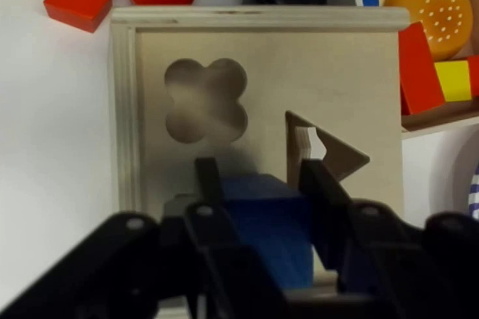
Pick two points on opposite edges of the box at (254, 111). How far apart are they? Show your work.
Actual span ≈ 13.8 cm
Edges: (111, 112), (398, 111)
Apparent span = sqrt((398 - 111)^2 + (112 - 111)^2) = 287 px
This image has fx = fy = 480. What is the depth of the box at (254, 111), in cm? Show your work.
Depth = focal length * actual span / apparent span = 480 * 13.8 / 287 = 23.1 cm
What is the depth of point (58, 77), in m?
0.333
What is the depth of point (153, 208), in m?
0.213
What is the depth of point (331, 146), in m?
0.230
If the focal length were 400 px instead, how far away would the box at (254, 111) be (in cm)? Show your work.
Depth = focal length * actual span / apparent span = 400 * 13.8 / 287 = 19.2 cm
